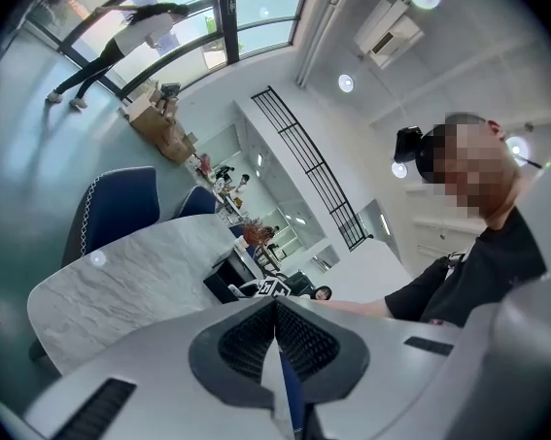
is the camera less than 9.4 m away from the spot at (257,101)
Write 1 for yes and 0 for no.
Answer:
1
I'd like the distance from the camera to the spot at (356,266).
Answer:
~3.56 m
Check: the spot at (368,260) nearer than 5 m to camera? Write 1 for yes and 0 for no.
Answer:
1
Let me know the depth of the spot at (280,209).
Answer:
~5.94 m
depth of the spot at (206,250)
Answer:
~0.58 m
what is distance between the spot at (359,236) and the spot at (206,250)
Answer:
~5.17 m
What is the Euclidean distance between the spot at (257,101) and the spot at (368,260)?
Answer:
~5.69 m
